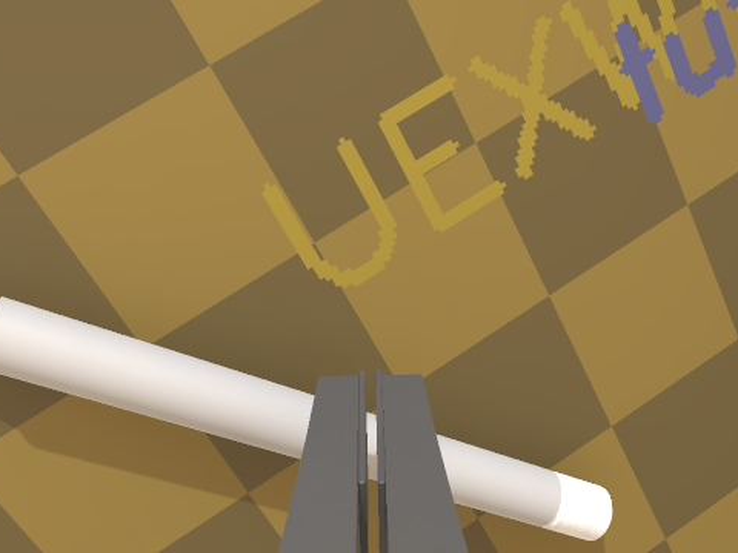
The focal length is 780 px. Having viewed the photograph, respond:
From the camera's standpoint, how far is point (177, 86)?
8.8 cm

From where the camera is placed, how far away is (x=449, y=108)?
97 millimetres

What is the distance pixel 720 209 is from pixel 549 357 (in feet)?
0.107

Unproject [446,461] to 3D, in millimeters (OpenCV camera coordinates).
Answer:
(10, 24, 101)

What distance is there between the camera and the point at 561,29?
99 mm

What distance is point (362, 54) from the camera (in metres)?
0.093

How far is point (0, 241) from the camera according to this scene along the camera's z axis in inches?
3.41

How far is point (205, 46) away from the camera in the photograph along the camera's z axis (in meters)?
0.088

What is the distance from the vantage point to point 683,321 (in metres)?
0.115

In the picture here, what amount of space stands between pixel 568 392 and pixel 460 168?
0.122 feet

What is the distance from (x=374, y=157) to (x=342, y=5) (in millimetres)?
18

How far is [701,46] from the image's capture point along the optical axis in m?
0.105

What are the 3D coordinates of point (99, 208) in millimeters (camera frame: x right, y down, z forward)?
(-30, -8, 89)

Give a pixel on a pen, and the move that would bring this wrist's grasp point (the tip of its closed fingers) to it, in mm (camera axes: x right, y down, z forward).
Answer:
[216, 400], offset (-18, -1, 1)

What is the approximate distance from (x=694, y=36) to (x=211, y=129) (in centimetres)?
6.5
